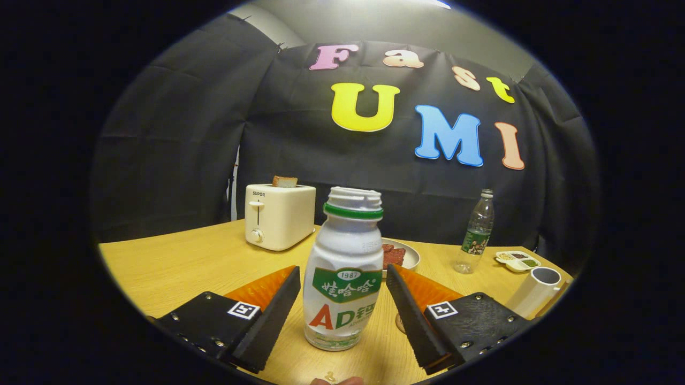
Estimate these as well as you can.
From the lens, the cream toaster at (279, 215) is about 348 millimetres away.
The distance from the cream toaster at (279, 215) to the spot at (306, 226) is 130 millimetres.
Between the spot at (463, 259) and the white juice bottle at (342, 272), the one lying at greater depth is the spot at (463, 259).
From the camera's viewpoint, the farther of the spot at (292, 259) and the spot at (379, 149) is the spot at (379, 149).
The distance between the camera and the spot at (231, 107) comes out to 606 millimetres.
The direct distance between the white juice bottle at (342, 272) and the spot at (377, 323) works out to 159 millimetres.
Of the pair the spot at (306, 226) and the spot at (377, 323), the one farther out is the spot at (306, 226).
